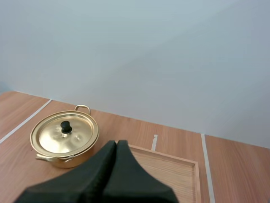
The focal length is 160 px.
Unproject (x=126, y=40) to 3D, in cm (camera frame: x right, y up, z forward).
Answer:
(-2.9, 17.8, 47.0)

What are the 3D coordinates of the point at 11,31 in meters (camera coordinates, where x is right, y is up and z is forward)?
(-0.417, 0.237, 0.542)

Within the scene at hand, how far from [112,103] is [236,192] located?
18.03 inches

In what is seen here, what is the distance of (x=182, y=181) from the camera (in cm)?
42.3

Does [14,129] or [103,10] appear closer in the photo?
[103,10]

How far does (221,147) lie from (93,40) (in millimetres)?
531

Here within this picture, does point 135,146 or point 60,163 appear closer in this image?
point 60,163

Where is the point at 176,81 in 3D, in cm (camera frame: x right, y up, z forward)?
(12.3, 6.5, 50.3)

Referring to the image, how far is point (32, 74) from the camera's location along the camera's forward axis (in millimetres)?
626

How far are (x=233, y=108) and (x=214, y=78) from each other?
0.402ft

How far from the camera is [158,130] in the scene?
585 mm

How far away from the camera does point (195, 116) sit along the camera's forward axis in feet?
1.823

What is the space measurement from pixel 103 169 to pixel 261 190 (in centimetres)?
53.2

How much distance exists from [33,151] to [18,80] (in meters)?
0.355

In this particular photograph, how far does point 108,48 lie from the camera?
0.496 metres

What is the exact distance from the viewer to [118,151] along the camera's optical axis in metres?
0.099

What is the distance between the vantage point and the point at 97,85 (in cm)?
58.3

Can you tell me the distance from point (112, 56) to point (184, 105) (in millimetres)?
278

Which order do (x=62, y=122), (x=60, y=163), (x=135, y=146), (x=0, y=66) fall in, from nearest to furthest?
(x=60, y=163)
(x=62, y=122)
(x=135, y=146)
(x=0, y=66)

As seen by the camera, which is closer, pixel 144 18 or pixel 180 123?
pixel 144 18

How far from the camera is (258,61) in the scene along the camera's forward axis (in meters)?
0.420

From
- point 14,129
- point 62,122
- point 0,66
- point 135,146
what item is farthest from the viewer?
point 0,66

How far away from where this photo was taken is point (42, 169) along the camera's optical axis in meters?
0.427
